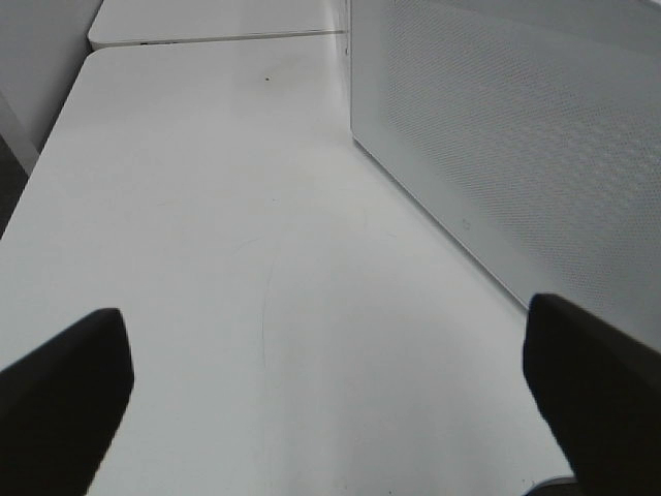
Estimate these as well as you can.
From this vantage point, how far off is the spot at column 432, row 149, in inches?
about 16.9 inches

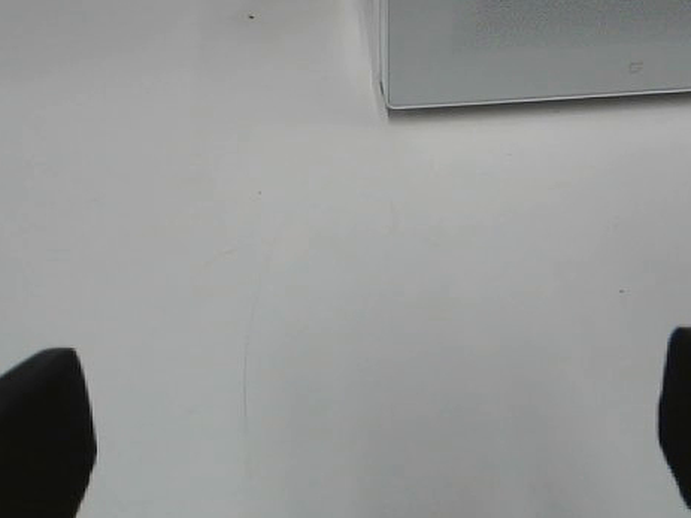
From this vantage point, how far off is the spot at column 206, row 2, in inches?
about 26.1 inches

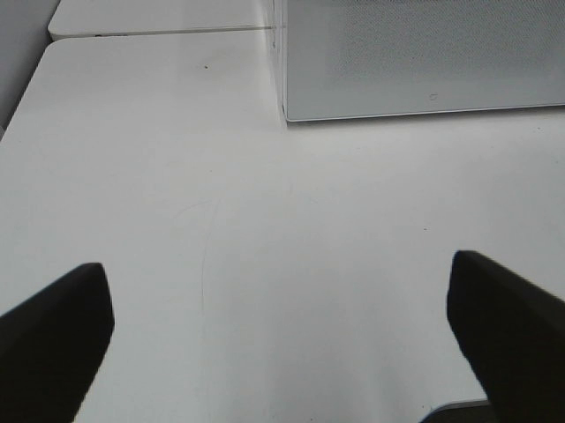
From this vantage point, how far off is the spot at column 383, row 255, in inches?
about 16.9 inches

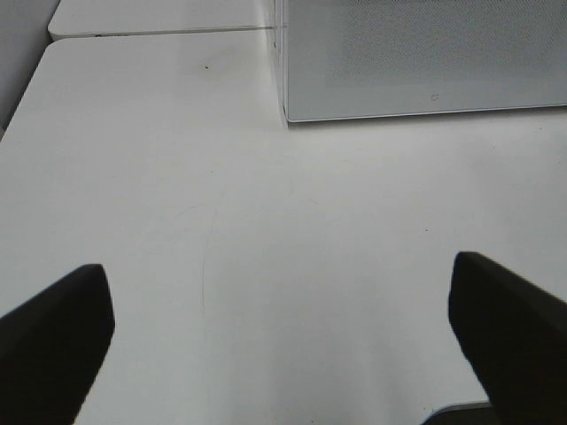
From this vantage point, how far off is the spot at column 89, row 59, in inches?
about 26.4 inches

